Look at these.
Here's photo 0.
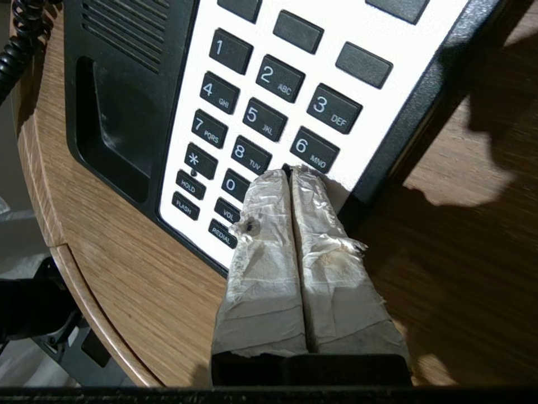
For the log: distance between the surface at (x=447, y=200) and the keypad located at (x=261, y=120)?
7.9 centimeters
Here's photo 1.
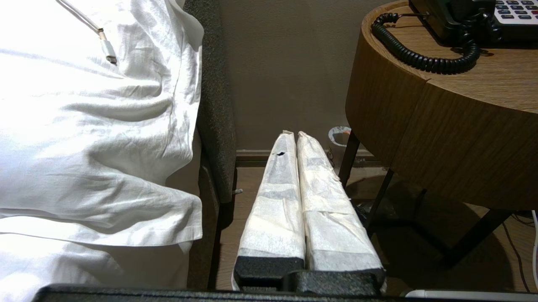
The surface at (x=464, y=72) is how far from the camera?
34.6 centimeters
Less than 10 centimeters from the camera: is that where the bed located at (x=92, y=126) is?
no
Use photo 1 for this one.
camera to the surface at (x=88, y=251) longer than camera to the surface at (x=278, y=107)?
no
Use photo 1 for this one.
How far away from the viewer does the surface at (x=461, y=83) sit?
32.6 centimeters
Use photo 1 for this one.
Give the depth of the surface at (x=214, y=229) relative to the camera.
70.8 centimeters
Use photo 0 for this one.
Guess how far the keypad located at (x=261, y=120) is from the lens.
12.2 centimeters
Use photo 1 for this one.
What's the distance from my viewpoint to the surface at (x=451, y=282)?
72.4 centimeters
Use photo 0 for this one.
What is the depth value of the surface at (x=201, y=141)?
14.0 centimeters
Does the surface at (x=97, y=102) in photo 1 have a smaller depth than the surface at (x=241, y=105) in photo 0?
no
